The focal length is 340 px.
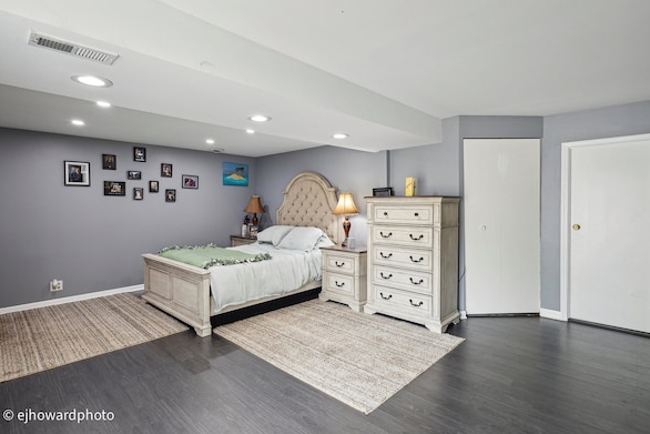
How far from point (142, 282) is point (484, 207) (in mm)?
4990

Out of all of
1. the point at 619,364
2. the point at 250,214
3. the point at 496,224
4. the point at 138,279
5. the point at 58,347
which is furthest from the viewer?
the point at 250,214

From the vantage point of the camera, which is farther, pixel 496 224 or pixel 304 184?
pixel 304 184

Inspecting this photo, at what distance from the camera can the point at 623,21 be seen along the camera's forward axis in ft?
5.96

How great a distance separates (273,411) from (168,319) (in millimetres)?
2267

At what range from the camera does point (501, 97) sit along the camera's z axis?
3.11 metres

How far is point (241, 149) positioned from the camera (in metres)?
5.75

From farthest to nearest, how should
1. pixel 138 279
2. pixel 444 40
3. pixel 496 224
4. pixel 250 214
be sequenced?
1. pixel 250 214
2. pixel 138 279
3. pixel 496 224
4. pixel 444 40

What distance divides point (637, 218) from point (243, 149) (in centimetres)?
522

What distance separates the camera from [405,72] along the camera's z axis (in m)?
2.58

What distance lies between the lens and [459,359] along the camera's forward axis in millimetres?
2856

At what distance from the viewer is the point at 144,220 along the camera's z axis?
5.36 m

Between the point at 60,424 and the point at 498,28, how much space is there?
3.48 m

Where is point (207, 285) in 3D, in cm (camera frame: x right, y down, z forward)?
(-118, 69, 350)

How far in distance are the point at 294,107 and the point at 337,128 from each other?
2.49 feet

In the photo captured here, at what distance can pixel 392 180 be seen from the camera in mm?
4435

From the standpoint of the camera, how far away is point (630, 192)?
3294mm

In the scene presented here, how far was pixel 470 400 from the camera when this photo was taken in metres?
2.27

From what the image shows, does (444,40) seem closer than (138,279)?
Yes

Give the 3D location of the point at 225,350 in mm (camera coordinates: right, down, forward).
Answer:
(-882, 1187, 3098)

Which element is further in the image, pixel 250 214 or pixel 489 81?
pixel 250 214

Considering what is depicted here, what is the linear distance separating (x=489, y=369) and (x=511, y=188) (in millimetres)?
2065

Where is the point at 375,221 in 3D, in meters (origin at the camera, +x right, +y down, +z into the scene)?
(0.59, 0.05, 3.91)
